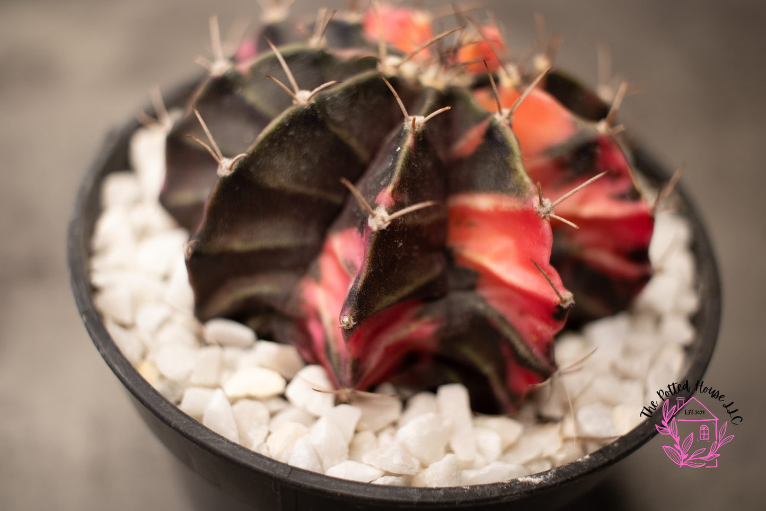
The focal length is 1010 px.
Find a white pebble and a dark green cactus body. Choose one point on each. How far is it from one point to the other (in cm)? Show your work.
White pebble: pixel (458, 419), depth ~ 12.5 cm
Dark green cactus body: pixel (358, 234), depth ~ 11.7 cm
Gap across the image ~ 2.6 cm
Depth gap = 12.5 - 11.7 = 0.8 cm
Straight-line distance = sqrt(gap across the image**2 + depth gap**2) = sqrt(2.6**2 + 0.8**2) = 2.7 cm
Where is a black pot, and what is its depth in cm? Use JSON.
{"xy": [333, 491], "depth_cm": 10.8}
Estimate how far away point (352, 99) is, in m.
0.120
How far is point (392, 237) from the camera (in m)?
0.113
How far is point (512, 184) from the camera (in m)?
0.116
